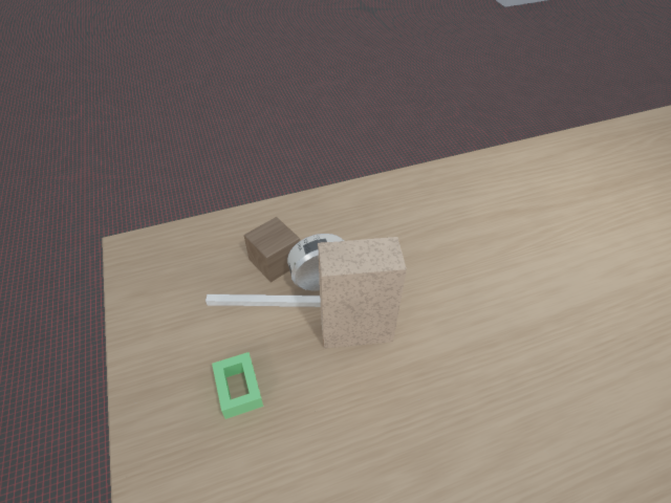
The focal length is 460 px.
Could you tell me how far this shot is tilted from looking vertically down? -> approx. 41 deg
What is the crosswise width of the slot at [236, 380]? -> approx. 2.2 cm
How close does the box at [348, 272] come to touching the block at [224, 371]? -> approx. 9.1 cm
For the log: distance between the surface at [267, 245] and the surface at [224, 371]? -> approx. 17.5 cm
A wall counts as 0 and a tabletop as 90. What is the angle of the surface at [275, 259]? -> approx. 1 deg
